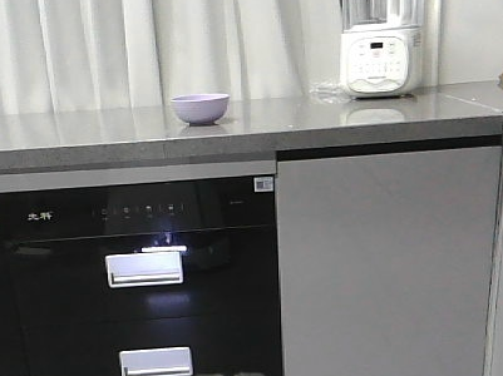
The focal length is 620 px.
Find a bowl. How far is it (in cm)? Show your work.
Position in the image: (198, 109)
Edge pixels: (175, 110), (226, 108)
Apparent size = sqrt((226 - 175)^2 + (110 - 108)^2) = 51 px
True size ≈ 11.3 cm
Depth = focal length * true size / apparent size = 620 * 11.3 / 51 = 137.4 cm
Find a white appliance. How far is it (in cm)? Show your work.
Position in the image: (383, 14)
Edge pixels: (341, 40), (422, 40)
Apparent size = 422 - 341 = 81 px
True size ≈ 19.4 cm
Depth = focal length * true size / apparent size = 620 * 19.4 / 81 = 148.5 cm
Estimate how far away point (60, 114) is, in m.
1.756
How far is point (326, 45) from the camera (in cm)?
181.5
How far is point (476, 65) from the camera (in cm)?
181.3
